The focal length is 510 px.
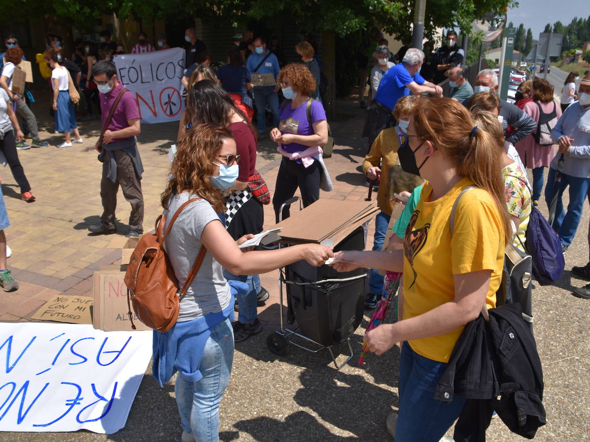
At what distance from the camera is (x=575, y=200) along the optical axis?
5.28 meters

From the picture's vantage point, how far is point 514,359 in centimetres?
193

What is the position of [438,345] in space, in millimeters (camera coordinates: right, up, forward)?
(557, -482, 1972)

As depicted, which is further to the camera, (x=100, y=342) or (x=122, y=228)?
(x=122, y=228)

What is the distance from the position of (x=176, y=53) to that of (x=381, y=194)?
291 inches

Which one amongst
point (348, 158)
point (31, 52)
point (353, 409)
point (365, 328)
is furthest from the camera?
point (31, 52)

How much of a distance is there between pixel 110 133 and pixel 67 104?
5.54 m

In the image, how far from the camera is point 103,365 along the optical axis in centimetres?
349

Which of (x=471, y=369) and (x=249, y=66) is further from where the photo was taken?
(x=249, y=66)

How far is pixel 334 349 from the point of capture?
12.3 feet

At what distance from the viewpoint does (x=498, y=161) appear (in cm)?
188

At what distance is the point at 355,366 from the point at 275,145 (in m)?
7.08

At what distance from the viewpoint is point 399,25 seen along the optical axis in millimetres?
10653

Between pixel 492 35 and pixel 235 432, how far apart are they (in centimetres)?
1305

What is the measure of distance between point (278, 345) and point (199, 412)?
50.4 inches

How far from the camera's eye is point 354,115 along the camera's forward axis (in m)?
13.5

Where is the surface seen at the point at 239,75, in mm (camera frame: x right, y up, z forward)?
(-1050, 2740, 9507)

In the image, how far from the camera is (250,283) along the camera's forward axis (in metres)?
3.81

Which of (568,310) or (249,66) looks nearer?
(568,310)

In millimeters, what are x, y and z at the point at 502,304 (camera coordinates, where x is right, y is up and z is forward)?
(861, -346, 2122)

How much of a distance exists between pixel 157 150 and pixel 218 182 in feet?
25.8

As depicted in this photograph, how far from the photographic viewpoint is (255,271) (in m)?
2.14

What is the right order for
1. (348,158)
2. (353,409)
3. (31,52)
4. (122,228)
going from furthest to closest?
(31,52)
(348,158)
(122,228)
(353,409)
